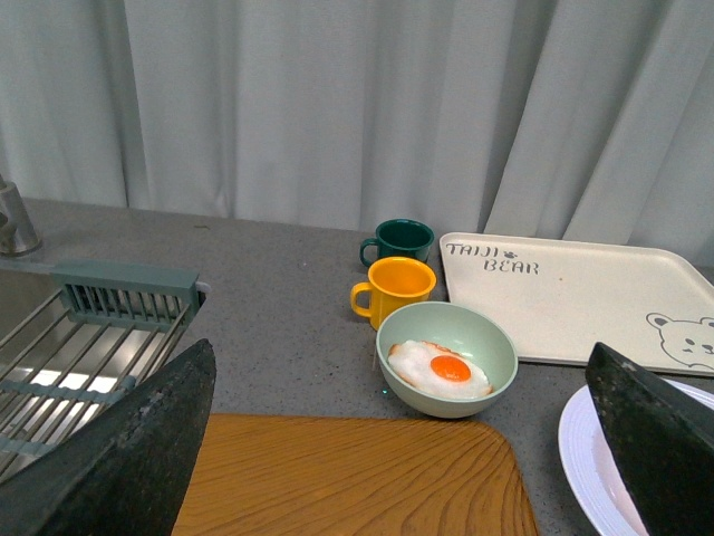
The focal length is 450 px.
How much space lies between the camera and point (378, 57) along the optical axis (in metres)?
0.592

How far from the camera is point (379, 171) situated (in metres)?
0.679

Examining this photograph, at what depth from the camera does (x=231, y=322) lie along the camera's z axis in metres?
0.525

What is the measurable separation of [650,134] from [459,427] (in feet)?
1.546

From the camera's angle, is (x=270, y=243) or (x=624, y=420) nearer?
(x=624, y=420)

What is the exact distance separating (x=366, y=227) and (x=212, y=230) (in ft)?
0.814

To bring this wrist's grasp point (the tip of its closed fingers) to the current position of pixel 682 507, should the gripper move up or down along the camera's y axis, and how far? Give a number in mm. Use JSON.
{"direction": "down", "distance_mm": 20}

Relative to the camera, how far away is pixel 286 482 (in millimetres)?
349

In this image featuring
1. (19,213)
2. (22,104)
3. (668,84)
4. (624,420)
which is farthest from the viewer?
(22,104)

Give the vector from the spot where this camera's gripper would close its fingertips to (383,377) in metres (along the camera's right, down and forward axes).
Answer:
(0.018, 0.089, 0.360)

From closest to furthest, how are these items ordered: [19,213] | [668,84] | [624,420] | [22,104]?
[624,420] < [668,84] < [19,213] < [22,104]

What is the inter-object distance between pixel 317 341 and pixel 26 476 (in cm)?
44.7

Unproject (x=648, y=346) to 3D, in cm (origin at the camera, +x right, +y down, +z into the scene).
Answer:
(34.8, 8.6, 52.6)

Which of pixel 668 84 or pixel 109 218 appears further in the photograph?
pixel 109 218

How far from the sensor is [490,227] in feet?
2.294

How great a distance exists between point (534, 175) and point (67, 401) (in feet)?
2.210

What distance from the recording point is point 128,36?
1.999ft

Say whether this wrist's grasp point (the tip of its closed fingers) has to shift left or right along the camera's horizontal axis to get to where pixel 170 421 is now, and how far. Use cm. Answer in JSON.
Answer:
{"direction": "left", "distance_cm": 4.3}

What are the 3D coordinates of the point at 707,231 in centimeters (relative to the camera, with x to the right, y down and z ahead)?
(53.1, -6.5, 66.7)

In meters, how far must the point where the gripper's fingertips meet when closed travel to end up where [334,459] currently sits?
0.299

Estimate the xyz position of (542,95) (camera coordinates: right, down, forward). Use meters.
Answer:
(0.242, -0.232, 0.574)

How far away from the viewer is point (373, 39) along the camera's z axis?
1.886ft

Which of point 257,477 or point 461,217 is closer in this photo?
point 257,477

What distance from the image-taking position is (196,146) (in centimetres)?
67.8

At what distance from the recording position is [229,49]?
605mm

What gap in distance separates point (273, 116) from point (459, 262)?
342mm

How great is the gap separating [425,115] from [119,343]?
20.43 inches
